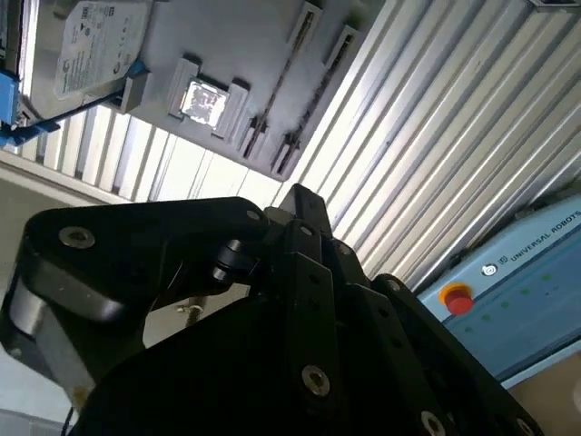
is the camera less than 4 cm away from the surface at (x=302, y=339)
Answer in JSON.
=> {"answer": false}
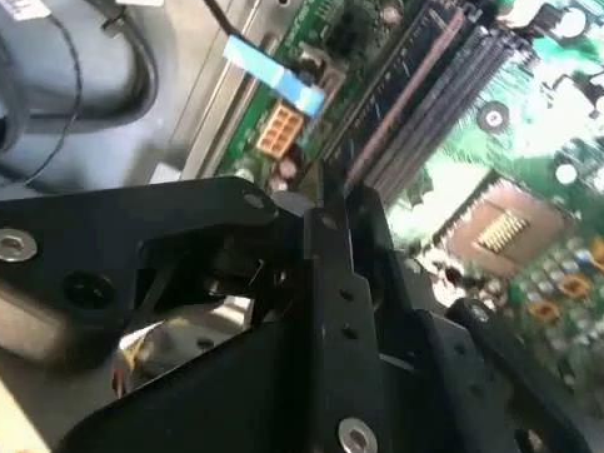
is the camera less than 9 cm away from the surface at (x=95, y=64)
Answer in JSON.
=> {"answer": false}
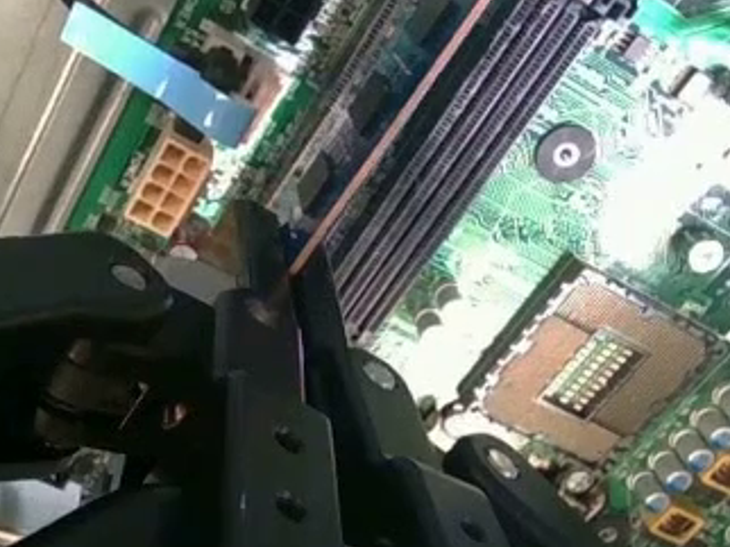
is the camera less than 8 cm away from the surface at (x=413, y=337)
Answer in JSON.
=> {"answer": false}
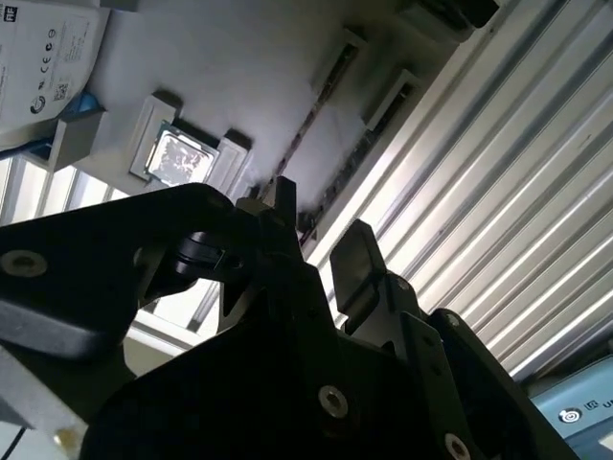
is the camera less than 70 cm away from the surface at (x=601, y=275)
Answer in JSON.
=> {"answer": true}
